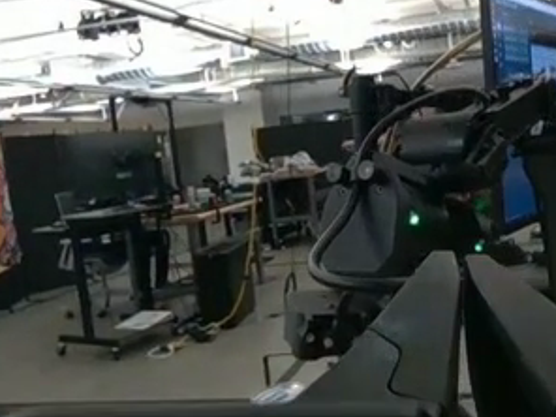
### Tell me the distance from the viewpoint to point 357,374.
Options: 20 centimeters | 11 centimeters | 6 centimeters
6 centimeters

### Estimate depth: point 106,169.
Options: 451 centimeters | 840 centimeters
451 centimeters

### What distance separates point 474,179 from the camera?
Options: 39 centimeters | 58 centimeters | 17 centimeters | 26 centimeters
39 centimeters

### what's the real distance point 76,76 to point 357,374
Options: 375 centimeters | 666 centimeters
666 centimeters

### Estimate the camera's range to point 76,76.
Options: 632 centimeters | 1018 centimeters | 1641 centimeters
632 centimeters

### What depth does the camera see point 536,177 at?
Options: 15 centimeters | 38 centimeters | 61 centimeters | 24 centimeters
61 centimeters

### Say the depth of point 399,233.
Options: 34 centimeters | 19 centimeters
34 centimeters

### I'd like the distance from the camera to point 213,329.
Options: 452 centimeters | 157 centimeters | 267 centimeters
452 centimeters

